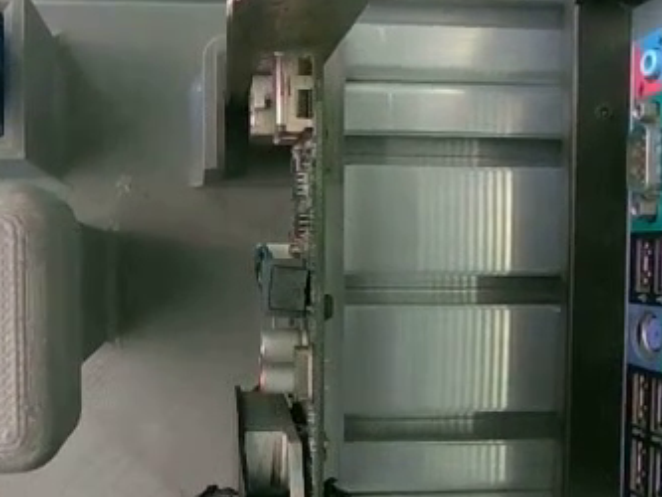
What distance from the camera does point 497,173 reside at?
9.18 inches

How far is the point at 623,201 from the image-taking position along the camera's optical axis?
0.714ft

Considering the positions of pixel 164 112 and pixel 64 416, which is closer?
pixel 64 416

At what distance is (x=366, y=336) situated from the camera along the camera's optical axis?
22.7 cm

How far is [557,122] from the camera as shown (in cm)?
23.5

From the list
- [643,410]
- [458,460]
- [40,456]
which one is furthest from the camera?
[458,460]

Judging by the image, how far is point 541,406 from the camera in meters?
0.234

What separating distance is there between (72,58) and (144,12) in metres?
0.024

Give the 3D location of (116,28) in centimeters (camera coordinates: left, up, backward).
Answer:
(5.9, 6.0, -21.3)

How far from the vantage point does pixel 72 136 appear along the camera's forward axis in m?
0.208

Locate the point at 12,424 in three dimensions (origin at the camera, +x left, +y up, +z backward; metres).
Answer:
(0.030, -0.017, -0.071)

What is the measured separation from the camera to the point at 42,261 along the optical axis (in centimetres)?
7.3

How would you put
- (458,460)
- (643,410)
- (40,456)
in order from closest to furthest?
1. (40,456)
2. (643,410)
3. (458,460)

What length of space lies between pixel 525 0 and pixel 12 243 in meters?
0.197

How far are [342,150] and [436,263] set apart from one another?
0.042 metres

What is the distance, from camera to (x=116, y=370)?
0.210 m

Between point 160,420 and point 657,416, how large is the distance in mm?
129

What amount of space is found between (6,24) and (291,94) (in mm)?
74

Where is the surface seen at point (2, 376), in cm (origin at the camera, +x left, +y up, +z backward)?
(3.1, -1.2, -7.1)

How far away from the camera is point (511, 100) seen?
0.768ft

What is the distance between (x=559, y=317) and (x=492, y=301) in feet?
0.063

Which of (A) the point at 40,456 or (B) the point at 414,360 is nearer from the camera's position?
(A) the point at 40,456
